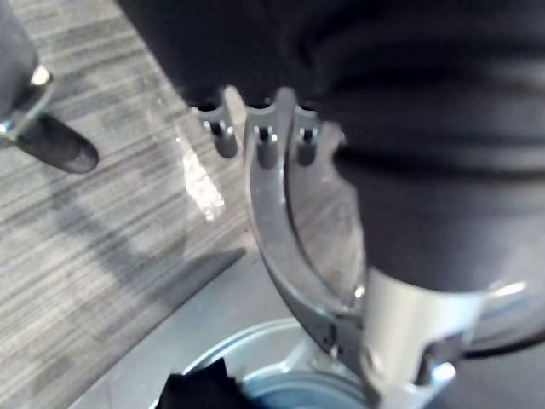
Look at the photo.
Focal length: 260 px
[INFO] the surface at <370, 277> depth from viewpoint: 2.7 inches
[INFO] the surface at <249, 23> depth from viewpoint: 2.5 inches
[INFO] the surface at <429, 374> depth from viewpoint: 2.6 inches
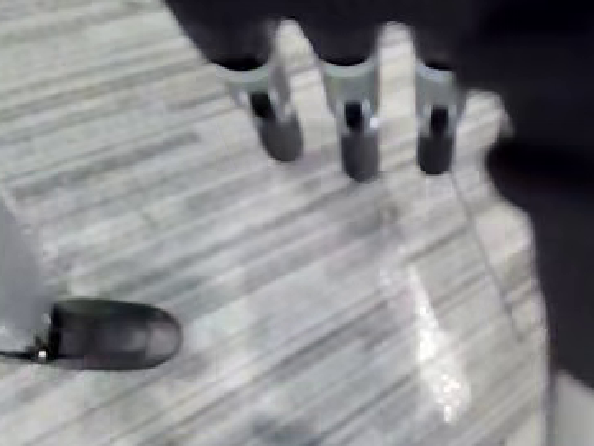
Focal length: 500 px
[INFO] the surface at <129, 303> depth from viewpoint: 20.7 inches
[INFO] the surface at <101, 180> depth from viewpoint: 21.7 inches
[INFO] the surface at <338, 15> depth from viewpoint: 3.0 inches
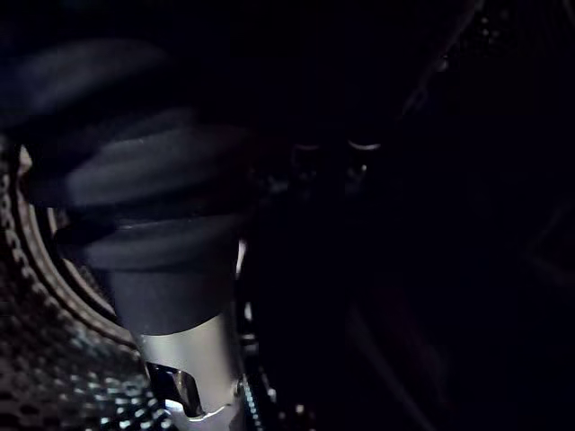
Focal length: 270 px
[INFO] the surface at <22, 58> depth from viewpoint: 1.4 inches
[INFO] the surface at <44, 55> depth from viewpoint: 1.4 inches
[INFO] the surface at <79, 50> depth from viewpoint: 1.4 inches
